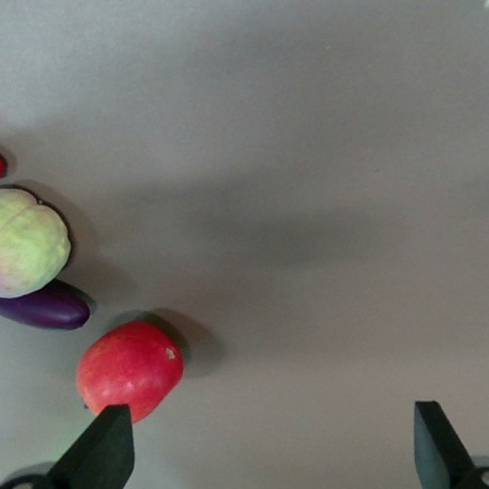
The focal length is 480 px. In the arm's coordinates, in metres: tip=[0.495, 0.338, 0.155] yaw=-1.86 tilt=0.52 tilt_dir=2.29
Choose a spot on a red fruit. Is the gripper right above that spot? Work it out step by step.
Red fruit: at (131, 367)
Where the gripper would land: (359, 207)
Gap right in the picture ≈ -0.152 m
Gap up in the picture ≈ -0.128 m
Picture right, in the arm's axes = (cos(yaw), sin(yaw)) = (cos(-1.86), sin(-1.86)) = (-0.285, -0.958)
Picture up, in the arm's axes = (-sin(yaw), cos(yaw)) = (0.958, -0.285)
Move = gap right × picture right + gap up × picture up = -0.152 × (-0.285, -0.958) + (-0.128) × (0.958, -0.285) = (-0.079, 0.182) m
Target = tip + move = (0.495, 0.338) + (-0.079, 0.182) = (0.416, 0.520) m
Distance to move = √((-0.079)² + 0.182²) = 0.198 m
Lined up (within 0.02 m)? 0.198 ≥ 0.02, so no
